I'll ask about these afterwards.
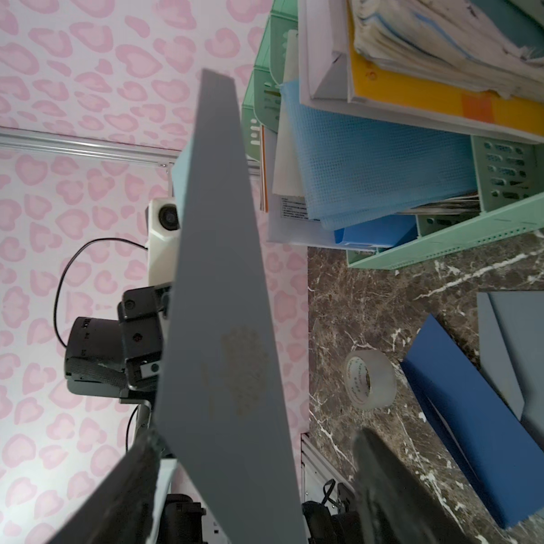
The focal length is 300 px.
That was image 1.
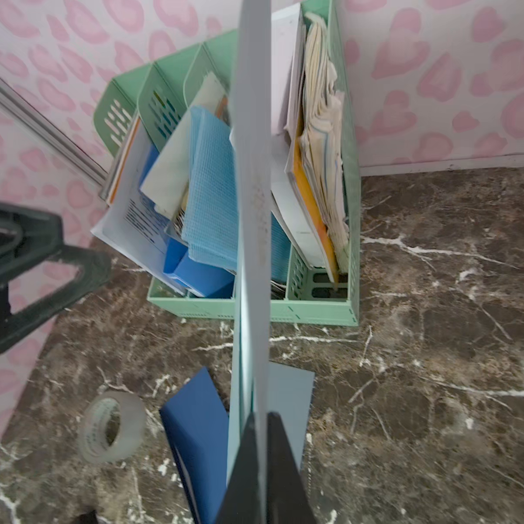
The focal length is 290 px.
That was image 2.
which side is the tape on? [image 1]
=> Right
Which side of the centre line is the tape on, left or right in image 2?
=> Left
